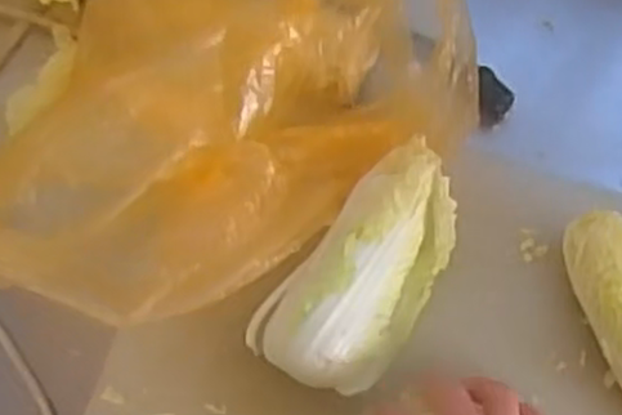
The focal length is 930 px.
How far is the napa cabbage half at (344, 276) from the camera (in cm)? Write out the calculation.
Opposite edges: (437, 155), (271, 365)
Real size ≈ 15.5 cm
Size in the image = √((437 - 271)² + (365 - 155)²) = 268 px
Distance from the camera = focal length · real size / size in the image = 930 · 15.5 / 268 = 53.8 cm
